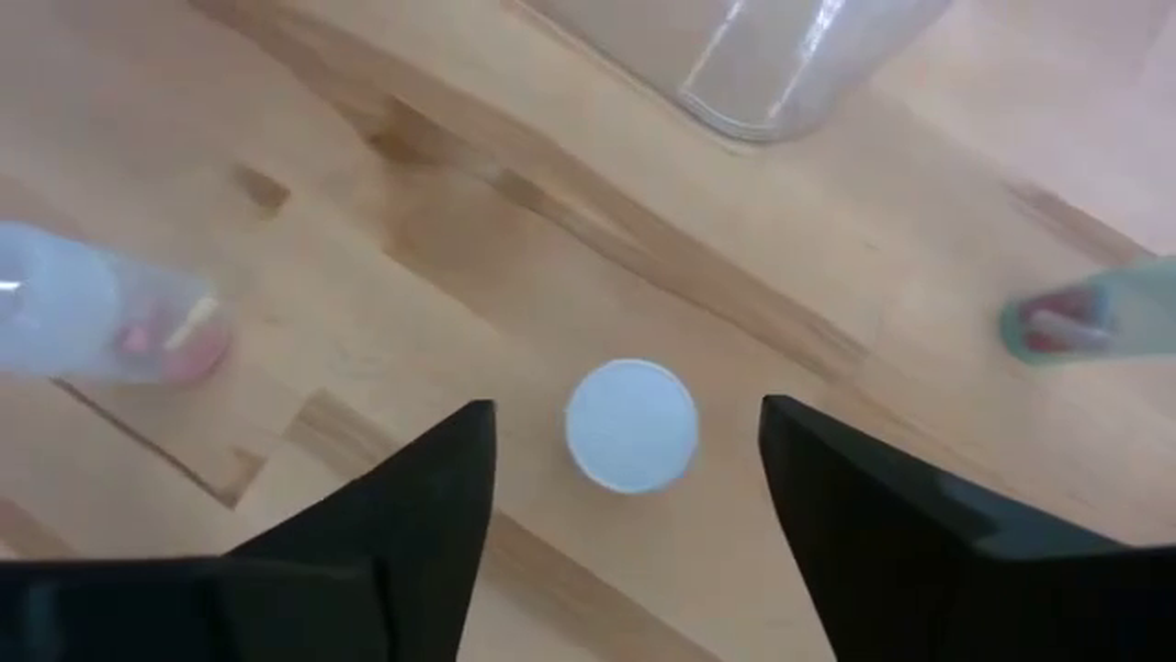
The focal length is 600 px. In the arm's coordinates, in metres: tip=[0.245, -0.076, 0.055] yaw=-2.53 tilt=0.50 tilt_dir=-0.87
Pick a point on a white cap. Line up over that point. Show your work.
White cap: pixel (631, 422)
Spot straight below the gripper: (642, 432)
Offset right in the image ≈ -0.002 m
Offset up in the image ≈ 0.002 m
Image right, in the arm's axes = (cos(yaw), sin(yaw)) = (cos(-2.53), sin(-2.53)) = (-0.819, -0.574)
Image up, in the arm's axes = (-sin(yaw), cos(yaw)) = (0.574, -0.819)
Move = offset right · image right + offset up · image up = -0.002 · (-0.819, -0.574) + 0.002 · (0.574, -0.819) = (0.003, 0.000) m
Goal = tip + move = (0.245, -0.076) + (0.003, 0.000) = (0.248, -0.076) m
Length of the move = √(0.003² + 0.000²) = 0.003 m
Lined up before the move (within 0.02 m)? 0.003 < 0.02, so yes
